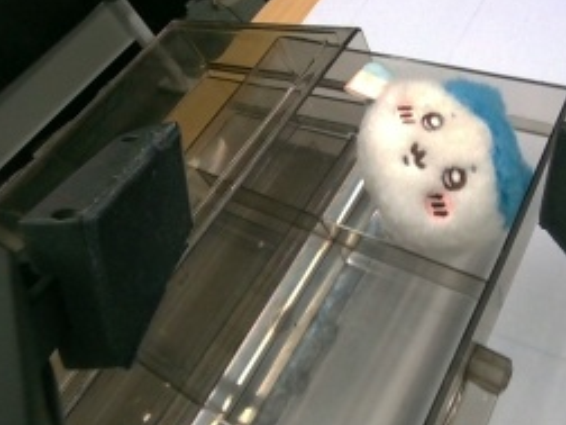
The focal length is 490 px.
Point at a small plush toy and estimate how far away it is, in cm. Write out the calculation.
Location: (448, 174)
Opposite edges: (436, 255), (451, 80)
Apparent size = sqrt((451 - 436)^2 + (255 - 80)^2) = 176 px
Real size ≈ 6.1 cm
Depth = focal length * real size / apparent size = 490 * 6.1 / 176 = 17.0 cm
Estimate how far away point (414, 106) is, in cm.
16.5
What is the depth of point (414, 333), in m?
0.225
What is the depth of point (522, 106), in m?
0.173
